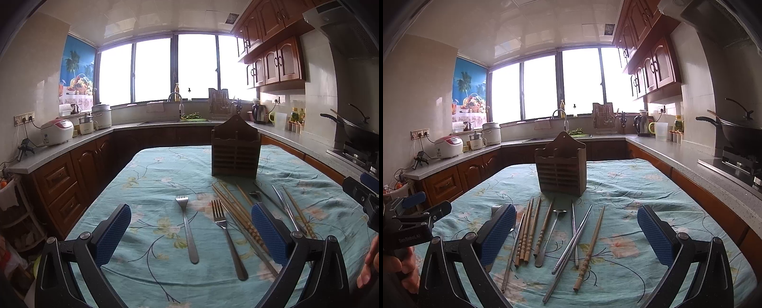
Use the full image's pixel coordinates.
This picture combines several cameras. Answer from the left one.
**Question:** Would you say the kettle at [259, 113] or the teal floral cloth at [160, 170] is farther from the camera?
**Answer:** the kettle

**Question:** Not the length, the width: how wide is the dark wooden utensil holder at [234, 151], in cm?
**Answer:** 14.2 centimetres

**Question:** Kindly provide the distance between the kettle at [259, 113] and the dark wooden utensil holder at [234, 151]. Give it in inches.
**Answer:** 54.7 inches

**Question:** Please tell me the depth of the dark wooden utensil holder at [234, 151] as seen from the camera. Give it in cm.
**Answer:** 41.1 centimetres

